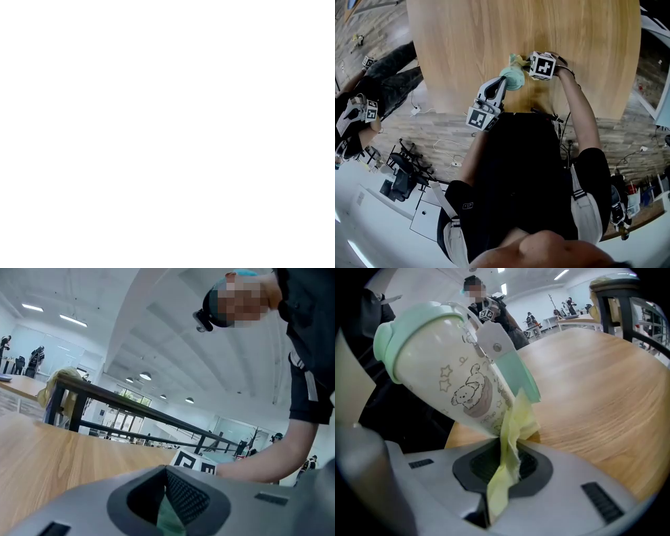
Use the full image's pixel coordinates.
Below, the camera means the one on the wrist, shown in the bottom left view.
Query: distance from camera to the spot at [209, 383] in meters?
Result: 4.9
Query: distance from camera to the spot at [210, 394] in meters?
Result: 5.5
Query: distance from camera to the spot at [182, 398] in meters?
Result: 6.4
Query: distance from camera to the spot at [98, 361] in meters?
Result: 3.9
Query: distance from camera to the spot at [164, 407] in meters?
Result: 6.9
Query: distance from camera to the spot at [93, 426] in meters?
Result: 0.5
Query: Compute the depth of the spot at [173, 358] in camera coordinates. Measure in meters.
Result: 4.1
